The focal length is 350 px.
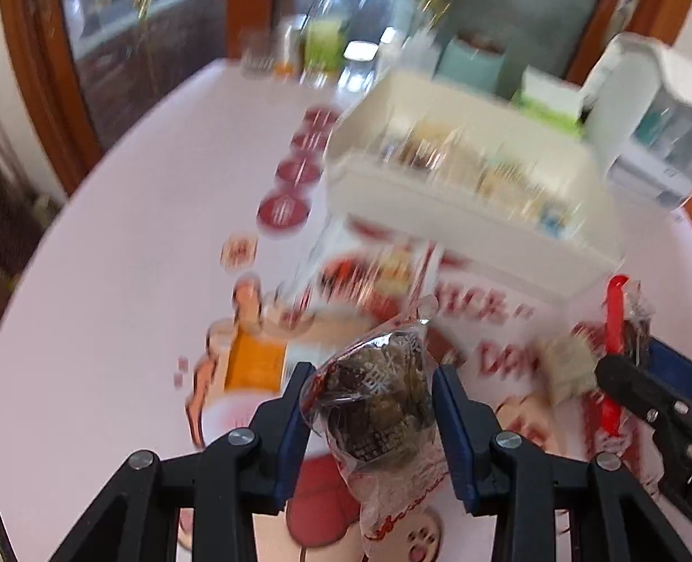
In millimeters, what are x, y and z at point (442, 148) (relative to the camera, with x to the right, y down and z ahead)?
(109, -153, 365)

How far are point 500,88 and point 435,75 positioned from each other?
0.574ft

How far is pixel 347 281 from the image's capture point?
26.6 centimetres

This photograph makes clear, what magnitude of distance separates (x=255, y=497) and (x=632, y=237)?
0.606 m

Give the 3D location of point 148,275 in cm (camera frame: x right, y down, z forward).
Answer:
(-19.3, -0.6, 29.8)

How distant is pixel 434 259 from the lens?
0.967 feet

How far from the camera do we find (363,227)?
0.349 meters

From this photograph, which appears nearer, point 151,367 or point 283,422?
point 283,422

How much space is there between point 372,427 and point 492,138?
18.11 inches

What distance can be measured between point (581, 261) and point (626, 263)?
21.4 centimetres

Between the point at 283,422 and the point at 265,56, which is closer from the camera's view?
the point at 283,422

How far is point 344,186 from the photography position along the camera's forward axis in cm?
31.5

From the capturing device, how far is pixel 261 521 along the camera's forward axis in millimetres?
197

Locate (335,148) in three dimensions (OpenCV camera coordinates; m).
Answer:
(-0.012, -0.130, 0.323)

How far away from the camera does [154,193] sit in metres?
0.359

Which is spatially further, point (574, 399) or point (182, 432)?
point (574, 399)

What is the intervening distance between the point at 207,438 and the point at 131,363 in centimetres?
9.5

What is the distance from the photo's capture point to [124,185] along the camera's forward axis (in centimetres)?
36.5

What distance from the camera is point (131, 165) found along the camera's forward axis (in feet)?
1.271

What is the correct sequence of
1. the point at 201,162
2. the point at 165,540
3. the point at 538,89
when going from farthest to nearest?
the point at 538,89 > the point at 201,162 > the point at 165,540

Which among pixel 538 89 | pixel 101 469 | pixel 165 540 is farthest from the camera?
pixel 538 89

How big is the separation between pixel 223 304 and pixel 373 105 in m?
0.289

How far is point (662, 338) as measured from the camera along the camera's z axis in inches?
12.18
